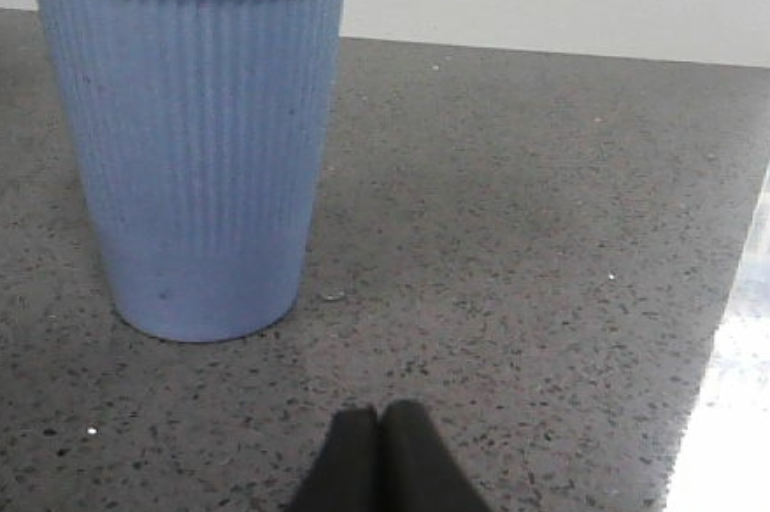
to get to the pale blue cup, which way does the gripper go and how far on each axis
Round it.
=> 0.05m left, then 0.02m up, then 0.11m forward.
